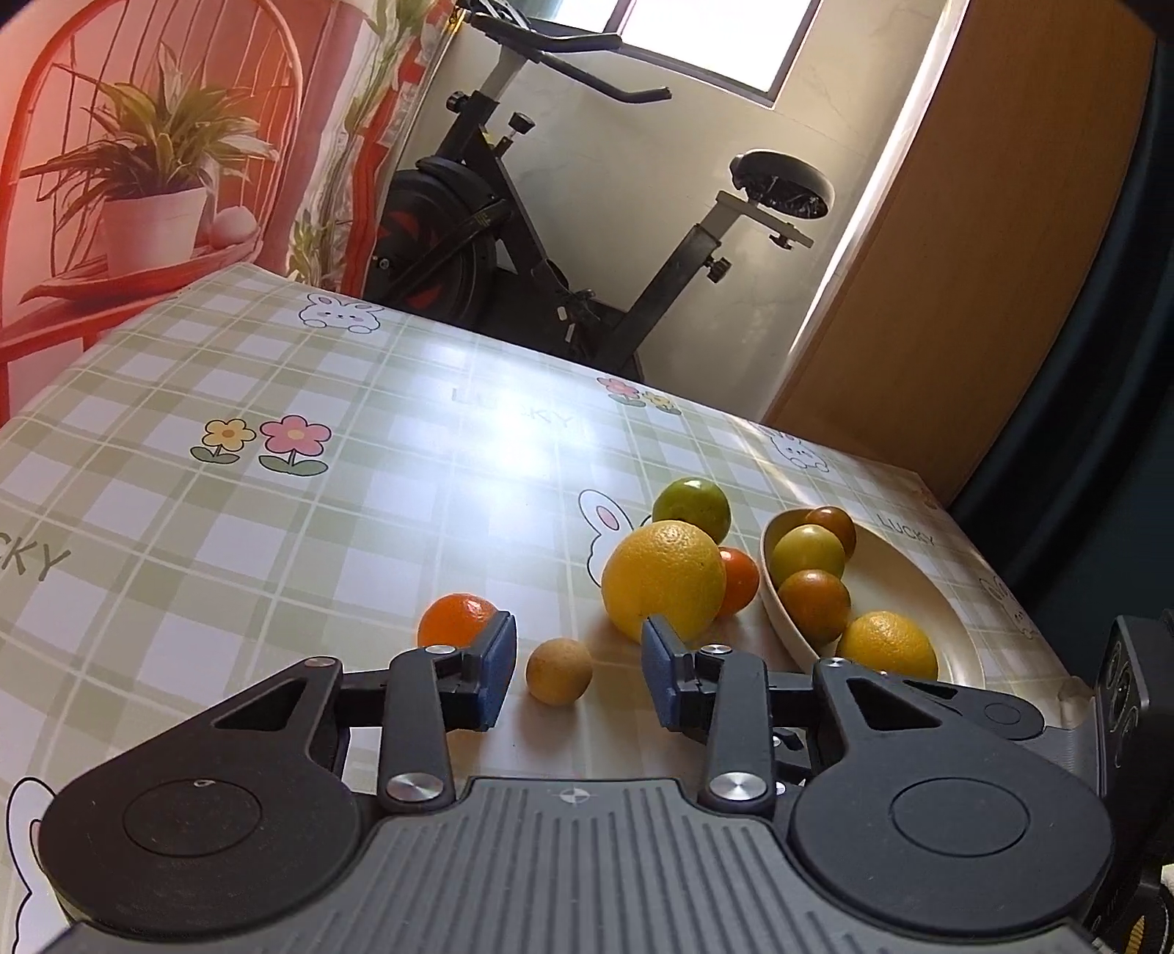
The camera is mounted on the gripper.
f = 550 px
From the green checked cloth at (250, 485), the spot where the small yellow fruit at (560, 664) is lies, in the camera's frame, 0.148 m to the right, 0.066 m down and 0.034 m back.
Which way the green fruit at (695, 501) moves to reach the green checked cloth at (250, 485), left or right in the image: left.
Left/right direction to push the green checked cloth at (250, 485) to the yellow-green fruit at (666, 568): right.
